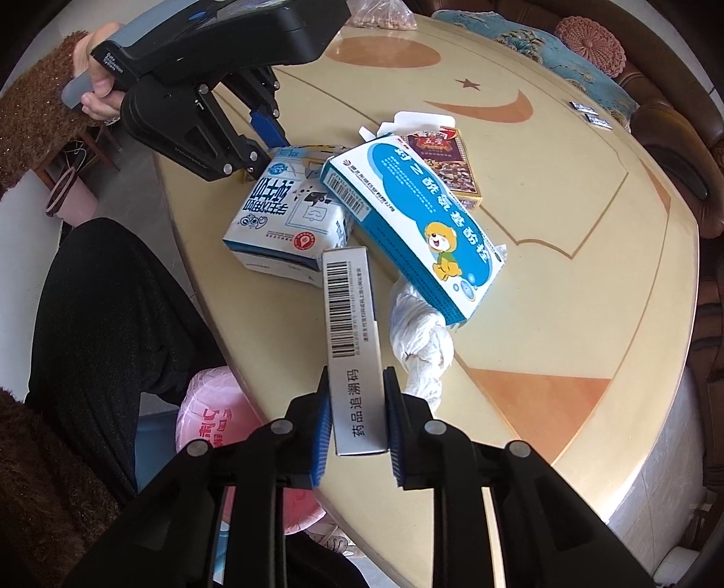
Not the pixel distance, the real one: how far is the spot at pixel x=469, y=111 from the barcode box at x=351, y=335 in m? 0.303 meters
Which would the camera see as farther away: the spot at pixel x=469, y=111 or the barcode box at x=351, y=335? the spot at pixel x=469, y=111
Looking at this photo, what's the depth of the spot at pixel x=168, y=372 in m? 0.329 meters
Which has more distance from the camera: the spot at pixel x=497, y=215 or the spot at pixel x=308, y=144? the spot at pixel x=308, y=144
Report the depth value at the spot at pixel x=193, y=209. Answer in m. 0.210 meters
